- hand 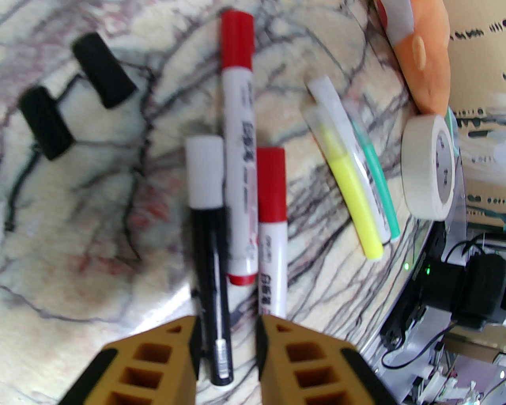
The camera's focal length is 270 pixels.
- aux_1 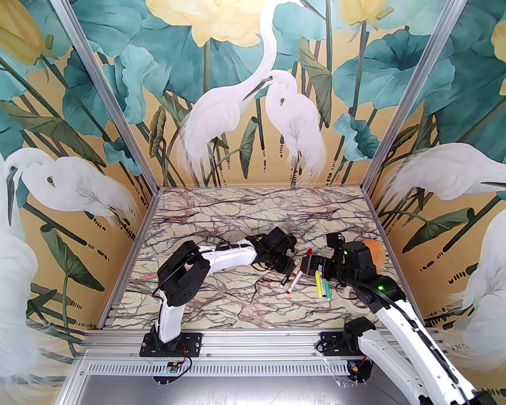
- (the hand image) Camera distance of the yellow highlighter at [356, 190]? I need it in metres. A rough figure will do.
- 0.16 m.
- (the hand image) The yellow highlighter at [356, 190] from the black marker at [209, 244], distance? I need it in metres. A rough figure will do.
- 0.11 m.
